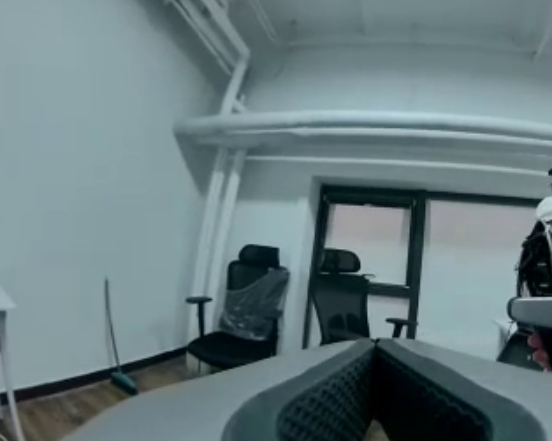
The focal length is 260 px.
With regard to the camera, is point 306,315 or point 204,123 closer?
point 204,123

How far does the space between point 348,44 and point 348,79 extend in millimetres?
462

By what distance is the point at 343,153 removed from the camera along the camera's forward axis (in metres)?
2.209

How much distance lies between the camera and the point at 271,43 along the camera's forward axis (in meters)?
2.547

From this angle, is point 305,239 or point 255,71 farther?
point 255,71

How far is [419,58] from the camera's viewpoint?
6.301 feet

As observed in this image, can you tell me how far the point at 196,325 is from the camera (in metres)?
2.359

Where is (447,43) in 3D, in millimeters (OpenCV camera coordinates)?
(1456, -1692, 1806)

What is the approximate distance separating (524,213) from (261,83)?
9.413ft

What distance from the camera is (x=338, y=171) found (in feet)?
7.224

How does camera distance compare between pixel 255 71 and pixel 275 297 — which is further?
pixel 255 71

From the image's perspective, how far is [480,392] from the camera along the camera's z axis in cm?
5.3

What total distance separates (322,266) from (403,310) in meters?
0.899

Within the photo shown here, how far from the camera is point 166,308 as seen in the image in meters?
2.473

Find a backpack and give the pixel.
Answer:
[538, 260]

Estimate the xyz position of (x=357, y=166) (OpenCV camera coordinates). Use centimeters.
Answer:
(66.6, -46.3, 213.1)

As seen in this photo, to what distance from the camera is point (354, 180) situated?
2211mm

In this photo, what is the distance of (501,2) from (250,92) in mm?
2501
